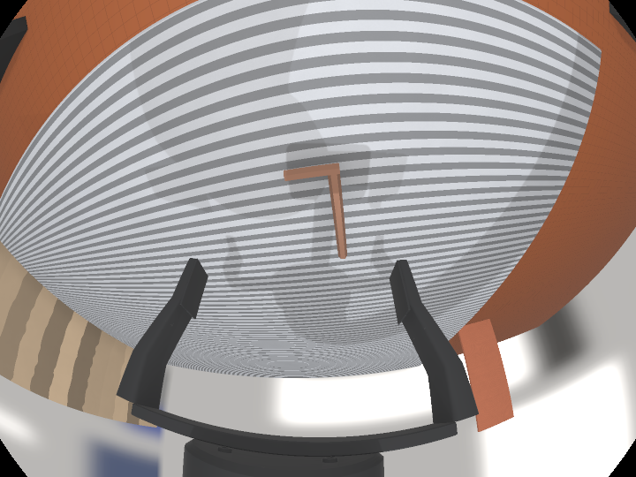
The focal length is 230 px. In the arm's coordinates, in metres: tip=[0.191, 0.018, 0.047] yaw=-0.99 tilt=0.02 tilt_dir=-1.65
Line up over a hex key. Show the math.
Hex key: pixel (334, 194)
Where the gripper would land: (298, 210)
Offset right in the image ~ 0.022 m
Offset up in the image ~ 0.018 m
Image right, in the arm's axes = (cos(yaw), sin(yaw)) = (cos(-0.99), sin(-0.99)) = (0.549, -0.836)
Image up, in the arm's axes = (-sin(yaw), cos(yaw)) = (0.836, 0.549)
Move = offset right * image right + offset up * image up = 0.022 * (0.549, -0.836) + 0.018 * (0.836, 0.549) = (0.027, -0.009) m
New position = tip + move = (0.191, 0.018) + (0.027, -0.009) = (0.218, 0.009) m
Distance to move = sqrt(0.027**2 + (-0.009)**2) = 0.028 m
Lined up before moving (within 0.02 m)? 0.028 >= 0.02, so no
